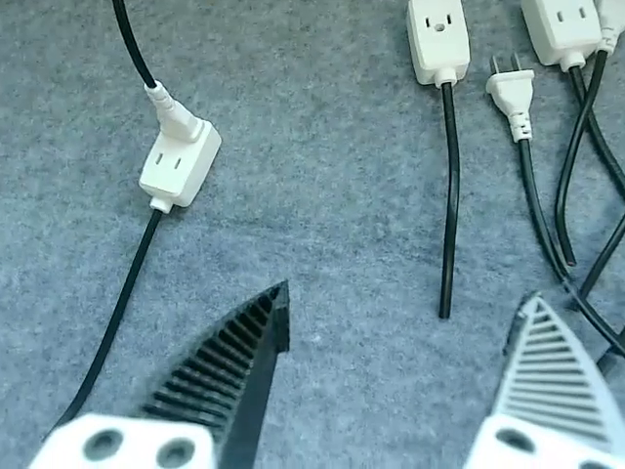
- the single socket at <439, 35> depth estimate (m): 0.248
- d(the point at <36, 186>, the single socket at <439, 35>) (m): 0.256
- d(the point at <316, 337>, the point at <415, 65>) (m): 0.164
